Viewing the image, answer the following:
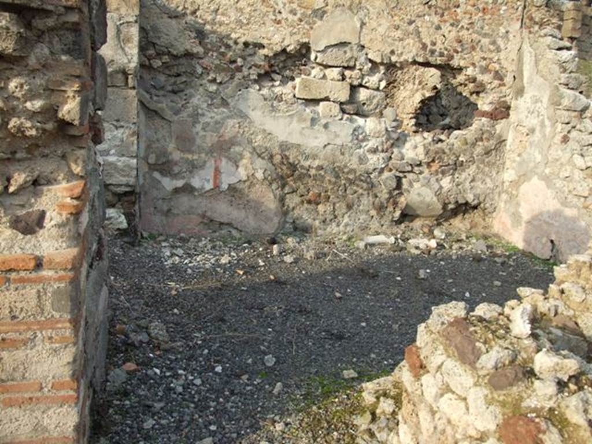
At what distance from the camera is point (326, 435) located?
8.41 feet

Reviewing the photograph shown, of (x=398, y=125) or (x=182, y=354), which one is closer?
(x=182, y=354)

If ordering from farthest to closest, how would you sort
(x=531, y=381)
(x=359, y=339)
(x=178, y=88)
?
(x=178, y=88), (x=359, y=339), (x=531, y=381)

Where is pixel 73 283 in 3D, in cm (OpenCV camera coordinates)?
(-81, 22, 206)

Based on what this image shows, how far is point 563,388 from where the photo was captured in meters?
1.86

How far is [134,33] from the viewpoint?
4.74m

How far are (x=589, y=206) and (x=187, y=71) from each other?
3.80 meters

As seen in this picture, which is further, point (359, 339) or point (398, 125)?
point (398, 125)

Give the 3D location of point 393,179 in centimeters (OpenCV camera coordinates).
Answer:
(99, -43, 578)

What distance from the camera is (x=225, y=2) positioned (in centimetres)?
523

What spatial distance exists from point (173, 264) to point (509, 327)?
9.85ft

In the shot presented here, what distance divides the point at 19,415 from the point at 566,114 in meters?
4.95

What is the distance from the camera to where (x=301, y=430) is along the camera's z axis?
8.53 ft

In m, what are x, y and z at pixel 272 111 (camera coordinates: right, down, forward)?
(-0.23, -1.06, 5.48)

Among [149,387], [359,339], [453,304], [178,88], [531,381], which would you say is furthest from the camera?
[178,88]

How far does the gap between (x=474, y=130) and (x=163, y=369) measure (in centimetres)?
422

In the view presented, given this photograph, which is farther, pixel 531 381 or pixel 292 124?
pixel 292 124

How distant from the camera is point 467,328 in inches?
87.0

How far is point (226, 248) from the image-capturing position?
5.12 meters

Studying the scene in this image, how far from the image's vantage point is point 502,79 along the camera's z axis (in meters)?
5.86

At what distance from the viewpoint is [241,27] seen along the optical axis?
5.32 meters

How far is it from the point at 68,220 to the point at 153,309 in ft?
5.69

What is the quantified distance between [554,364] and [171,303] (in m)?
2.57
